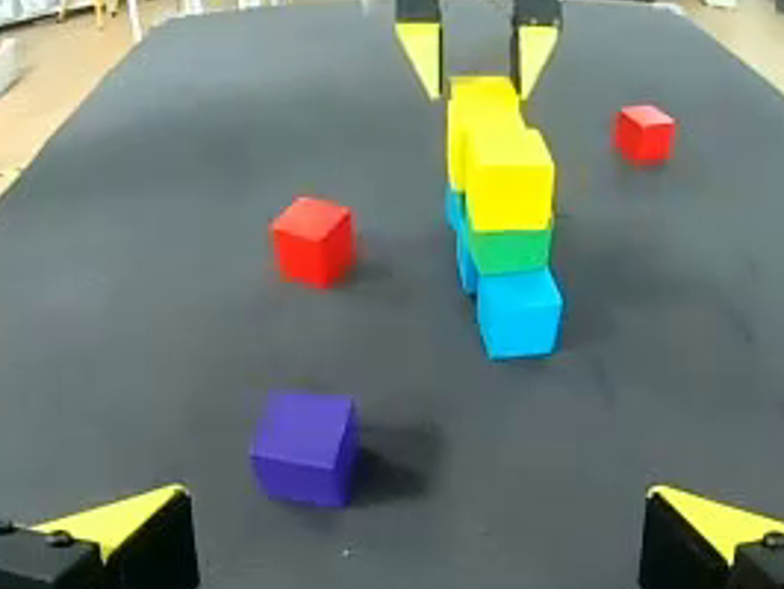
camera to the purple cube at (308, 443) distance pls
about 20.0 centimeters
What's the minimum gripper opening that fits around the red cube at (310, 240)?
about 4.1 centimeters
What's the depth of the red cube at (310, 240) in this frame?
about 28.8 centimeters
Report the point-to-point distance between the purple cube at (308, 443) and the red cube at (310, 240).
about 11.6 centimeters
